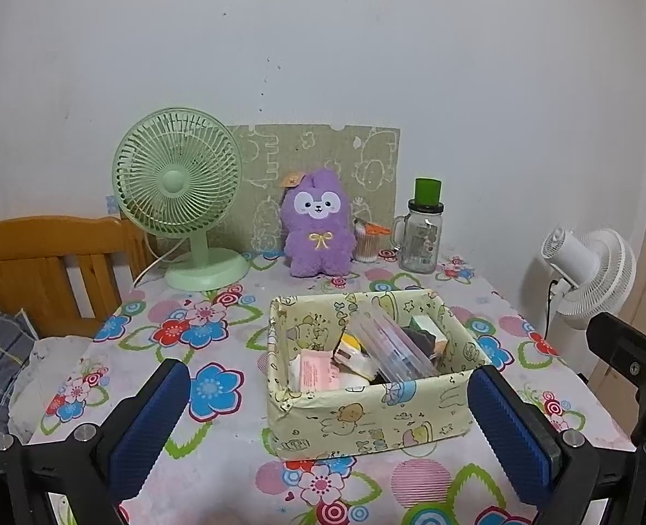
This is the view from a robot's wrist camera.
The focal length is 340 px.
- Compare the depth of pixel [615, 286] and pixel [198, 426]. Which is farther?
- pixel [615, 286]
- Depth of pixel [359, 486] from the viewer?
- 25.2 centimetres
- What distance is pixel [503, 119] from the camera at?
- 68.9 centimetres
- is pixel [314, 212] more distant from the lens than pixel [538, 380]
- yes
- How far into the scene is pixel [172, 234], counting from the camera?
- 52.6 centimetres
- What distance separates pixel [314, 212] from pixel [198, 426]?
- 44.0 centimetres
